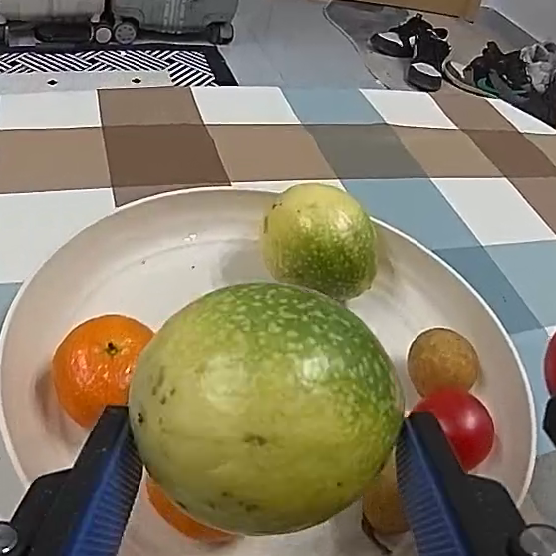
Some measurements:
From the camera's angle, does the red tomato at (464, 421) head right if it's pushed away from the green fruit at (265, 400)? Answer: Yes
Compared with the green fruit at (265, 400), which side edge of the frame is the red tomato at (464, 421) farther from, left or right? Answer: Left
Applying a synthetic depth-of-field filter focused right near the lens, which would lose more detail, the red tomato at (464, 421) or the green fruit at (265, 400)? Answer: The red tomato
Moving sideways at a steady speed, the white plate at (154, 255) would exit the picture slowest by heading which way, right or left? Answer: Right
